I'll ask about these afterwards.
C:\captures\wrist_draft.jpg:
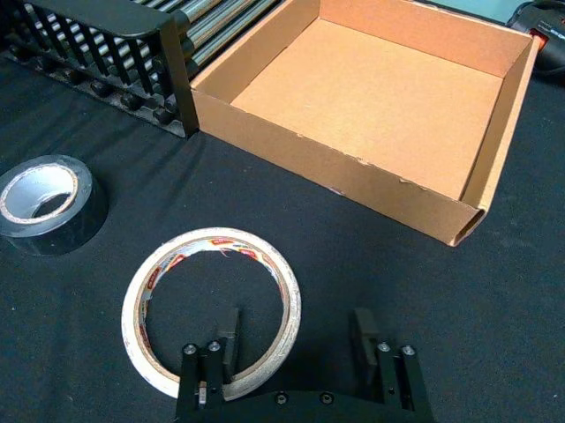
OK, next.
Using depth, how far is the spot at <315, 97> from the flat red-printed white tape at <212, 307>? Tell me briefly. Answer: 0.190 metres
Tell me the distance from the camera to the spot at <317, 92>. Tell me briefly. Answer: Close to 0.290 metres.
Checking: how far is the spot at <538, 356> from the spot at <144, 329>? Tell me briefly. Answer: Roughly 0.205 metres in a straight line.
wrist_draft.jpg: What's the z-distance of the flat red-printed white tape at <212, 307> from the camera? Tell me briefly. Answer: It's 0.190 metres away.
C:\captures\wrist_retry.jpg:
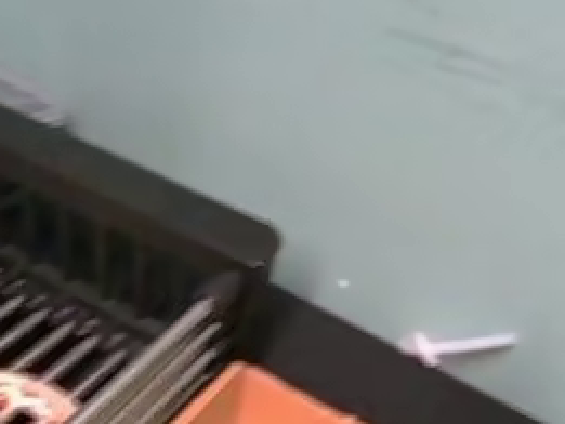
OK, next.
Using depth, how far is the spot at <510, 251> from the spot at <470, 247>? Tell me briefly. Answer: That's roughly 0.020 metres.
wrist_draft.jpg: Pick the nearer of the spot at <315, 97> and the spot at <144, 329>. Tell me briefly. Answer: The spot at <144, 329> is closer.
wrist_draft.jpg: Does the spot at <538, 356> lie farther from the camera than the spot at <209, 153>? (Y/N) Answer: N
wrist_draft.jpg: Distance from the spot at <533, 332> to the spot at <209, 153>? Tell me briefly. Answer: It's about 0.228 metres.
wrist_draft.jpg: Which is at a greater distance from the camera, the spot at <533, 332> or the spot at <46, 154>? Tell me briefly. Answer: Farther: the spot at <46, 154>
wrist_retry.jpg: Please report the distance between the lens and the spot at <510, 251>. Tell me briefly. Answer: That's 0.410 metres.
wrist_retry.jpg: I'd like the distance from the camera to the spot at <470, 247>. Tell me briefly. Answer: 0.421 metres or so.
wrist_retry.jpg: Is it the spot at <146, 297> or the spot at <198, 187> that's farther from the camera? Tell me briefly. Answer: The spot at <198, 187>, by depth.
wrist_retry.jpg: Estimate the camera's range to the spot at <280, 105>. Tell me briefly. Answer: Maybe 0.455 metres.
